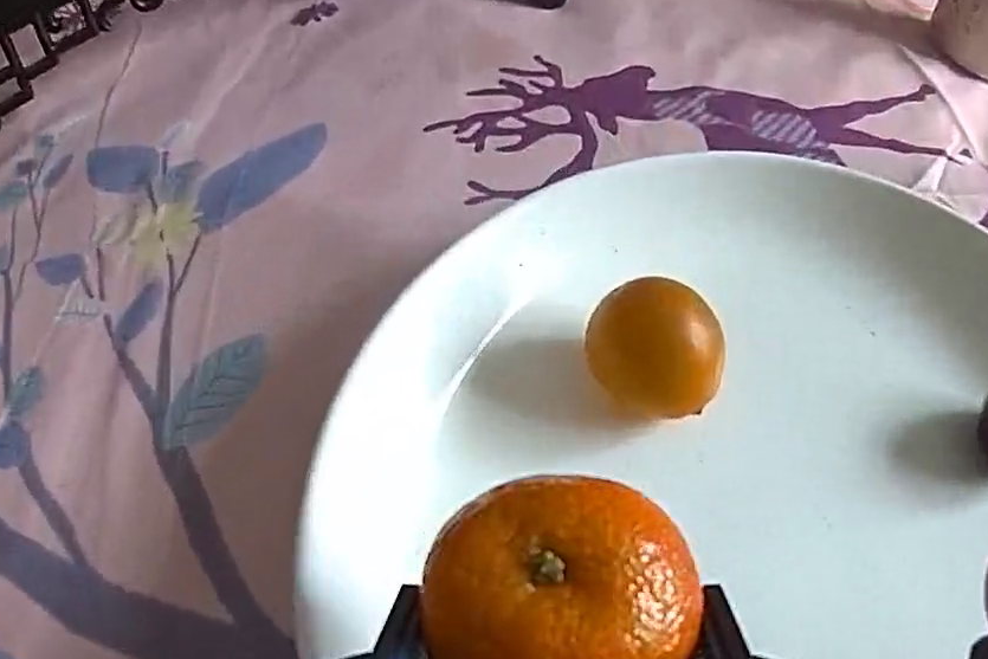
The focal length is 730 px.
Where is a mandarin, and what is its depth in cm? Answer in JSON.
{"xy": [560, 609], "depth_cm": 10.0}
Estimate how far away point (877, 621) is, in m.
0.174
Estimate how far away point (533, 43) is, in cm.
31.0
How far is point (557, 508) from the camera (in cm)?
11.0
